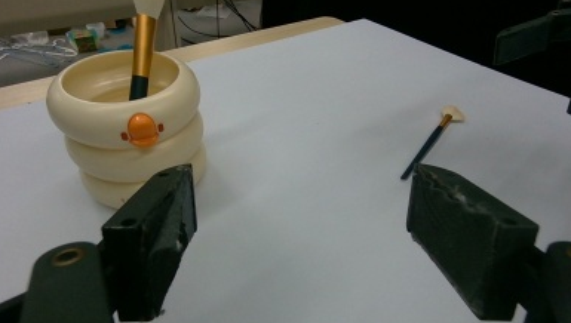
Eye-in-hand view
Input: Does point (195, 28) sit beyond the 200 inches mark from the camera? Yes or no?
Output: no
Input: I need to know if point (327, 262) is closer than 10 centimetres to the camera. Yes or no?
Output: no
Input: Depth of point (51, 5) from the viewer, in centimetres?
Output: Approximately 127.7 centimetres.
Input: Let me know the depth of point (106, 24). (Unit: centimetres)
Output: About 210.3 centimetres.
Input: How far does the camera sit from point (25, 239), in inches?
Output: Maybe 8.9 inches.
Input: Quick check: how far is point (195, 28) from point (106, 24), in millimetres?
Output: Best guess: 580 millimetres.
